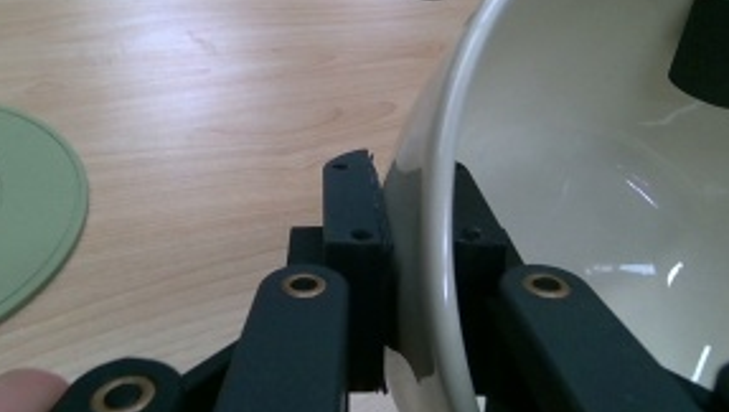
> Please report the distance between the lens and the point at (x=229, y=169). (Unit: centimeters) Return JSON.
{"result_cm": 31.2}
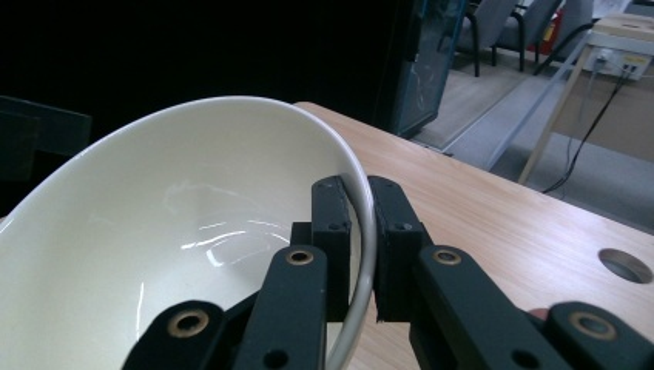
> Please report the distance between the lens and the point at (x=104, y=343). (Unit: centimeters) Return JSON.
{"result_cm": 14.5}
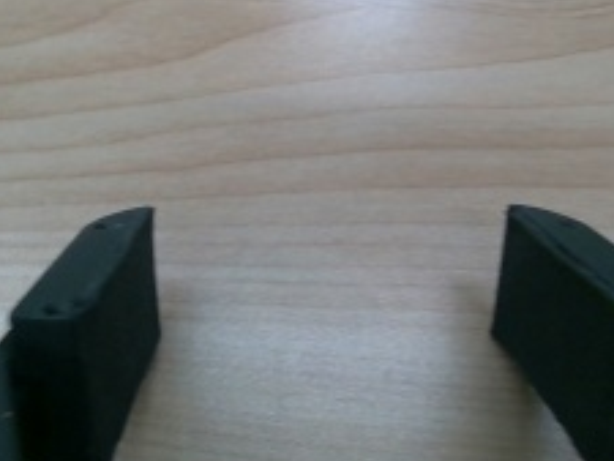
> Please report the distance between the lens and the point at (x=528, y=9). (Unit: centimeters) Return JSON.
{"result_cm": 15.2}
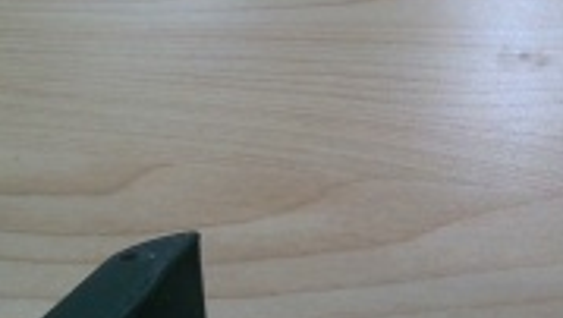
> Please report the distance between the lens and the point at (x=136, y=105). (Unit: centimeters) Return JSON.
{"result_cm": 22.2}
